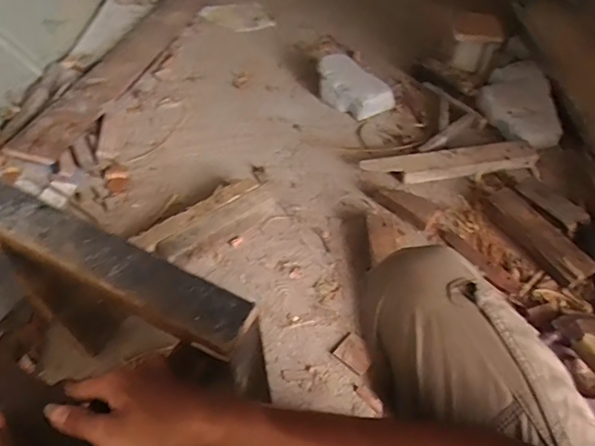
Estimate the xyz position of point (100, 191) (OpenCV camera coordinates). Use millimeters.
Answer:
(-430, -68, 1093)

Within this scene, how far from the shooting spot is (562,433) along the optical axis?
0.369 m

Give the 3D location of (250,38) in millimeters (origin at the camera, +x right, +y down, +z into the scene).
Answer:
(-135, -532, 1438)

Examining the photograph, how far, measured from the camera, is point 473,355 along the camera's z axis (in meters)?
0.397

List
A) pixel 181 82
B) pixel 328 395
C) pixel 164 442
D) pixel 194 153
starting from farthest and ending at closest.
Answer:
pixel 181 82 > pixel 194 153 > pixel 328 395 > pixel 164 442

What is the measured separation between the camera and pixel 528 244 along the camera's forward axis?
0.985 meters

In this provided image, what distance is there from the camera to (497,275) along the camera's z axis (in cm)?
94.8

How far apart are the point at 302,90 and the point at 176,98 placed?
0.331 metres

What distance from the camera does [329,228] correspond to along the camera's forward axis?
104.0 cm

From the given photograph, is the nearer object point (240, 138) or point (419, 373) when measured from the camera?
point (419, 373)

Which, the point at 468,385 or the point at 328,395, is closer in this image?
the point at 468,385

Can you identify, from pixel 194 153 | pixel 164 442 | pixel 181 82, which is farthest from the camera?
pixel 181 82

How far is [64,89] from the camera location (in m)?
1.276

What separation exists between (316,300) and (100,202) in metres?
0.514

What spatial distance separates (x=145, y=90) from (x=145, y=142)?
8.41 inches

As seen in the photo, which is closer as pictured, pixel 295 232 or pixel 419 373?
pixel 419 373

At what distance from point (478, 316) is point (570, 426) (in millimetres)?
100

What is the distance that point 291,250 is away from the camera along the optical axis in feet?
3.293

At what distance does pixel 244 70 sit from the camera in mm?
1372

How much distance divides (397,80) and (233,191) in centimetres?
58.0

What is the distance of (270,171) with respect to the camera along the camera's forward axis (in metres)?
1.166

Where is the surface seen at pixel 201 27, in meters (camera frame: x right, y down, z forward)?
(-0.284, -0.582, 1.484)

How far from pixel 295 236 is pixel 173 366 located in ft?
1.877
